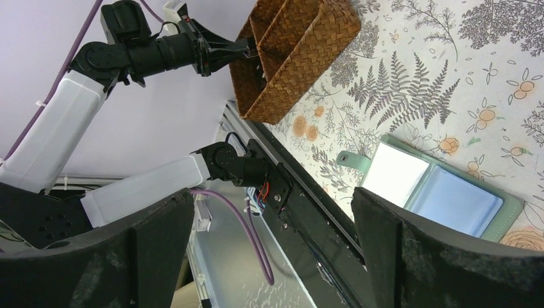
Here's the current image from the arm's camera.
Guess how far the spot at [391, 168] is from the lens. Report lengths in cm.
Answer: 33.0 centimeters
The spot at [374, 85] closer than the spot at [86, 153]?
Answer: Yes
From the camera's point of view, is the spot at [312, 236] or the spot at [232, 101] farther away?
Answer: The spot at [232, 101]
Guess how far the spot at [130, 35] is from the lens. Report lengths in cm.
Answer: 46.5 centimeters
